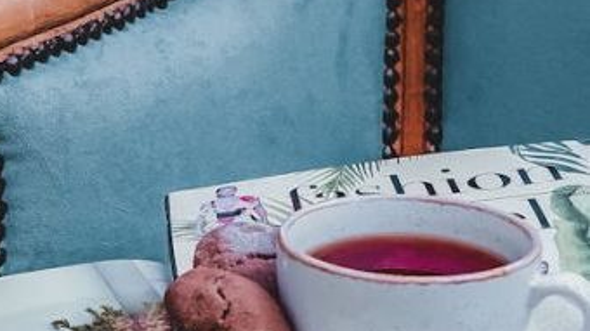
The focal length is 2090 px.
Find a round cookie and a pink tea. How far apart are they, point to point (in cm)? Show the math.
Round cookie: pixel (233, 321), depth ≈ 83.4 cm
Pink tea: pixel (408, 255), depth ≈ 88.0 cm
Gap across the image ≈ 7.9 cm
Depth gap = 88.0 - 83.4 = 4.6 cm
Straight-line distance = √(gap across the image² + depth gap²) = √(7.9² + 4.6²) = 9.1 cm
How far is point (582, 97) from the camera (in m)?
1.259
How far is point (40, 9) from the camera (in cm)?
115.7
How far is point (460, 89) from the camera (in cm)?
129.8
